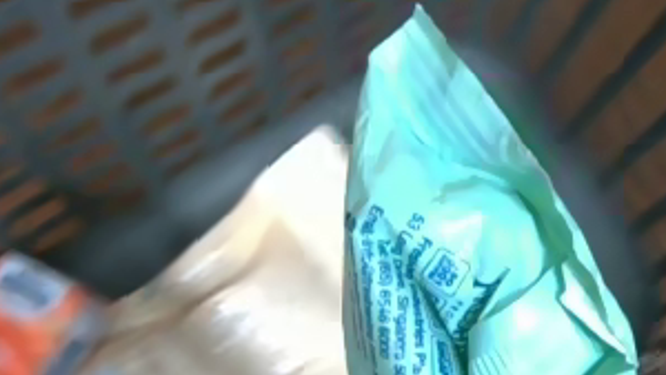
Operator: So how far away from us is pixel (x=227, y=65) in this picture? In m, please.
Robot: The depth is 0.345 meters.
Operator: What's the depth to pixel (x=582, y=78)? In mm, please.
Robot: Around 397 millimeters.
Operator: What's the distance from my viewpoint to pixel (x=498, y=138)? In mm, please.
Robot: Looks like 88 millimeters.
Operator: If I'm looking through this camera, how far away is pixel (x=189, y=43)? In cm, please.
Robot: 31.9 centimeters.
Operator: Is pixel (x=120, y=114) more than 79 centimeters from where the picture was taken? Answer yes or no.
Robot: No.
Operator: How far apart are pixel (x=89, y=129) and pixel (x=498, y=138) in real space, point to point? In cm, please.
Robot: Around 27.3 centimeters.
